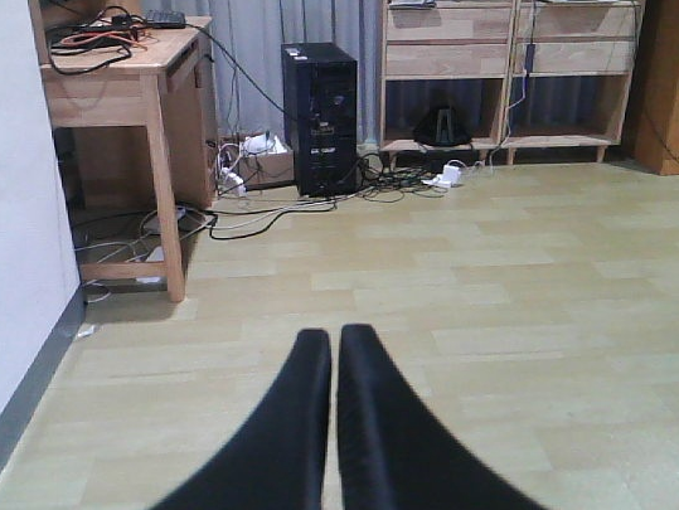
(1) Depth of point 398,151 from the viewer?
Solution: 2.81 m.
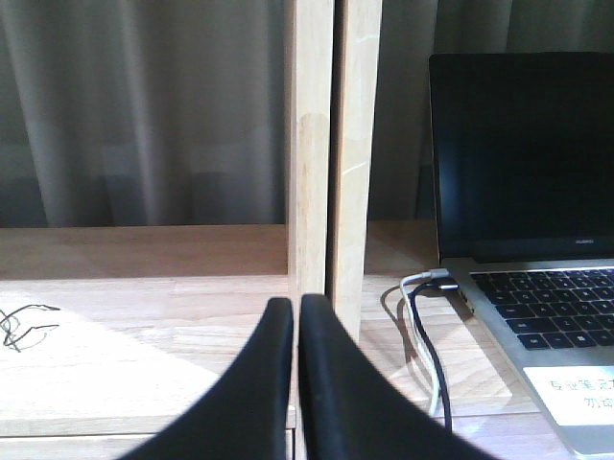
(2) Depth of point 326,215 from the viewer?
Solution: 0.27 m.
